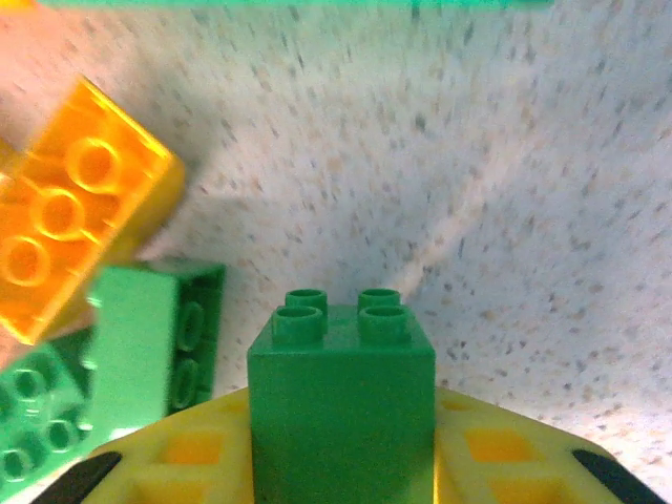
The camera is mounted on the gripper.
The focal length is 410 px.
The small green lego @ (341, 399) sits 0.070 metres from the camera.
Point (279, 207) sits 0.122 metres from the camera.
The loose yellow brick @ (74, 215) lies at roughly 0.108 metres from the camera.
Point (611, 277) appears at a camera distance of 0.115 metres.
Measured point to point, point (506, 41) and the small green lego @ (341, 399) are 0.106 metres apart.
From the lens, point (569, 361) is about 0.118 metres away.
